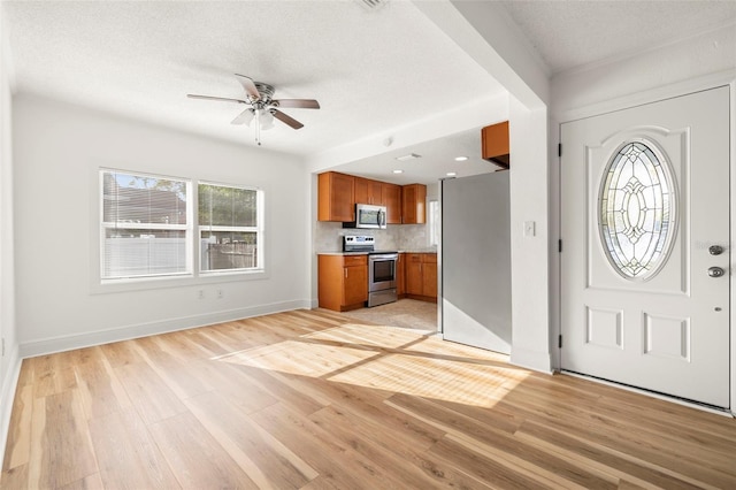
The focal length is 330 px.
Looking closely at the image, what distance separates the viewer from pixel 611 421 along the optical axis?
199 cm

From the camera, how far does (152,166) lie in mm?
3916

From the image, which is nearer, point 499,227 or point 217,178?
point 499,227

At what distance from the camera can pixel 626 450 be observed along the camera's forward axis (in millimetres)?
1719

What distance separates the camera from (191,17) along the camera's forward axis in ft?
6.67

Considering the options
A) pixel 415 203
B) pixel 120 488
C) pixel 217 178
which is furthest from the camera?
pixel 415 203

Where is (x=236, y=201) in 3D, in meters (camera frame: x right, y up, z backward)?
(-1.89, 0.62, -4.76)

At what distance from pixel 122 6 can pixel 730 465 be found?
4050 millimetres

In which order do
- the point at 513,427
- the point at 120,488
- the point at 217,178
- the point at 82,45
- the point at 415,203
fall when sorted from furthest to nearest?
1. the point at 415,203
2. the point at 217,178
3. the point at 82,45
4. the point at 513,427
5. the point at 120,488

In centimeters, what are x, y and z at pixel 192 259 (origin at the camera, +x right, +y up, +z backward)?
(-227, -19, -427)

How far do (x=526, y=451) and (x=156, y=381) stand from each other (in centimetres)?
264

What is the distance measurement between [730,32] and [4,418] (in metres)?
4.91

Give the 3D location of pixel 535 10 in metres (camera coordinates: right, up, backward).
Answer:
(1.00, 1.40, -1.98)

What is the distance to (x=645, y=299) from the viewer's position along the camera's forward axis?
2.36 metres

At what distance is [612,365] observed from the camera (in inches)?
98.8

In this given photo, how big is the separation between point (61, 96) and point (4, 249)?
1691 mm

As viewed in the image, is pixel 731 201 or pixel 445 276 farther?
pixel 445 276

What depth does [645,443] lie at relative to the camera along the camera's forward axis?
178cm

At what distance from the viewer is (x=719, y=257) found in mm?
2111

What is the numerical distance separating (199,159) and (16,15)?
232cm

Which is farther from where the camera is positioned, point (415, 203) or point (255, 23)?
point (415, 203)

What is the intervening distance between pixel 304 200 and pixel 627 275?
4341mm

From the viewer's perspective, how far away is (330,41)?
2260mm
